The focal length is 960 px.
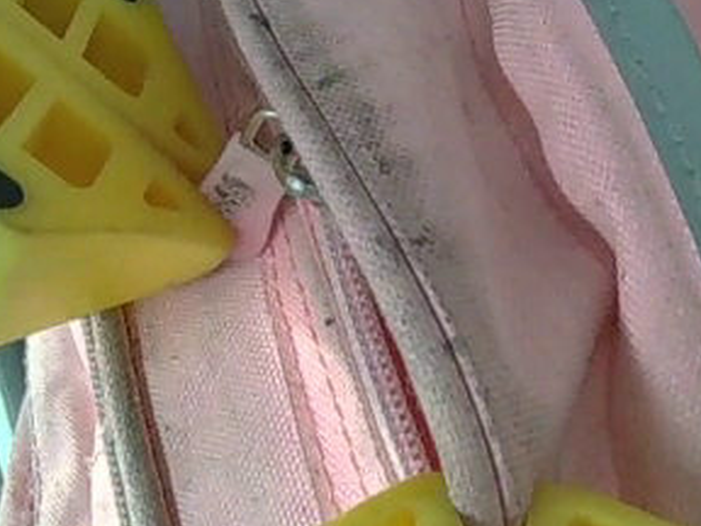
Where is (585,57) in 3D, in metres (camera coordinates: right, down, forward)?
(0.028, -0.024, 0.109)

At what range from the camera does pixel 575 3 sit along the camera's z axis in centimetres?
11.1

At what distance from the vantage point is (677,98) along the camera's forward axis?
10.6 centimetres

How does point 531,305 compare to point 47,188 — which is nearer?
point 531,305

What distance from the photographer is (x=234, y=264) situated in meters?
0.142

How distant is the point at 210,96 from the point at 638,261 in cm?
7.7

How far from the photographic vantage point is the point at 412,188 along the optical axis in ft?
0.319

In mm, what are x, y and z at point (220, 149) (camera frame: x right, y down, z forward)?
(-19, -17, 145)

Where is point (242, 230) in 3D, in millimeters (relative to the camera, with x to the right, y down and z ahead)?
(-15, -5, 141)

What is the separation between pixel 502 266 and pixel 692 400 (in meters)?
0.024

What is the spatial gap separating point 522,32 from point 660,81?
0.018m

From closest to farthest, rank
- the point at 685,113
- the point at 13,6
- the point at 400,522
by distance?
the point at 400,522, the point at 685,113, the point at 13,6

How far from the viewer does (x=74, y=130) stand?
0.422ft

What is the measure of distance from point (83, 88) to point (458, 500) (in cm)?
7.6

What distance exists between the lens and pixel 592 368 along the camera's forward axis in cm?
10.1

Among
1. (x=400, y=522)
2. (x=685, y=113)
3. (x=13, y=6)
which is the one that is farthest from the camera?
(x=13, y=6)

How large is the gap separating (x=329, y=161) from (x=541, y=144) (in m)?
0.030

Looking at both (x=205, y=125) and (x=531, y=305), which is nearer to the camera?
(x=531, y=305)

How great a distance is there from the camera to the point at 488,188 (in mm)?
104

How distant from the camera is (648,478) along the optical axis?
98mm

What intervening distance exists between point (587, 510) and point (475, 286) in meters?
0.023

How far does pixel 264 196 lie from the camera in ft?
0.451

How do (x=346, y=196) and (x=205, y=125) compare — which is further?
(x=205, y=125)
